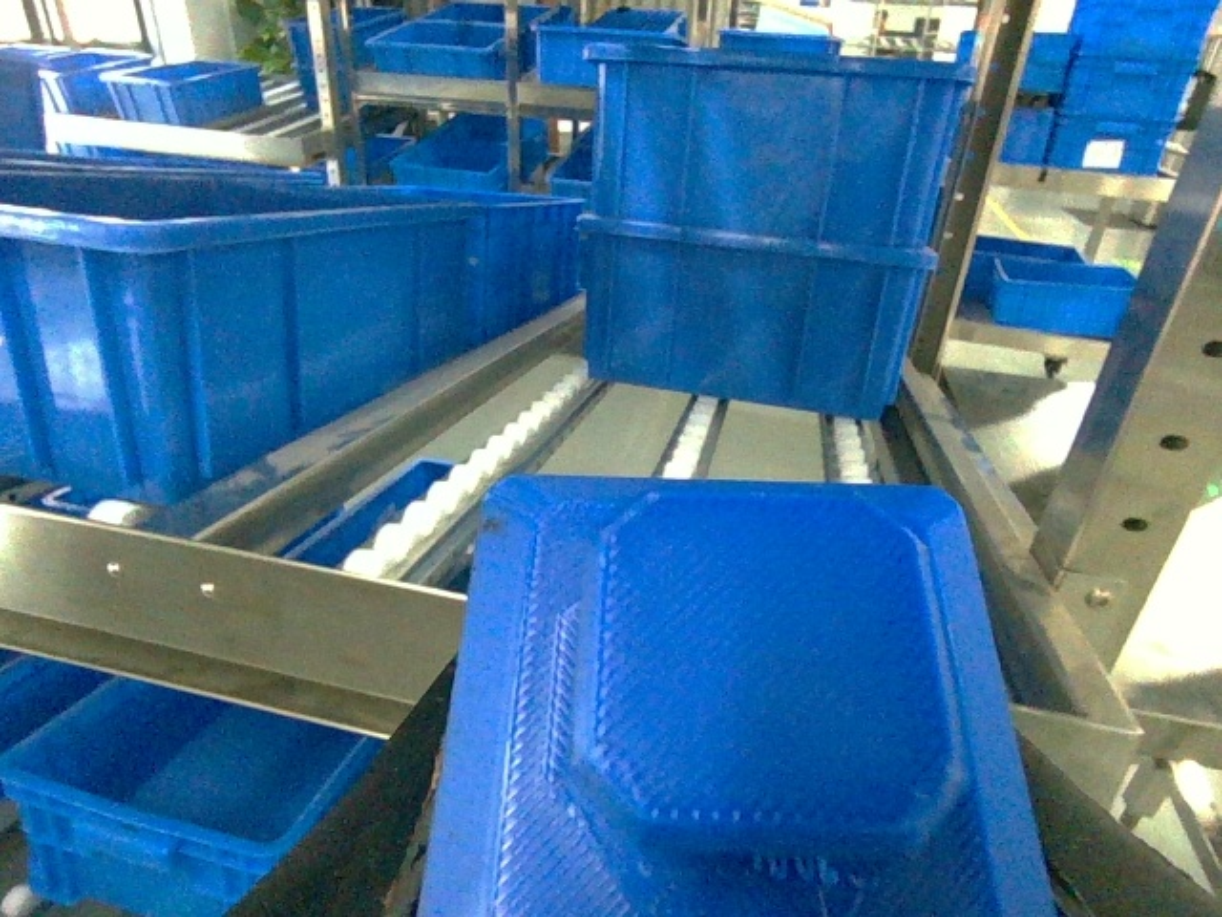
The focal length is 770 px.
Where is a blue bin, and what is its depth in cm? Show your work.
Position in the image: (711, 744)
Opposite edges: (453, 697), (1005, 697)
Apparent size = 1005 - 453 = 552 px
Actual size: about 4.6 cm
Distance = focal length * actual size / apparent size = 770 * 4.6 / 552 = 6.4 cm
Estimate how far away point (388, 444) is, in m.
0.602
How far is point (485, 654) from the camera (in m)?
0.064
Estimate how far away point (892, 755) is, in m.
0.061
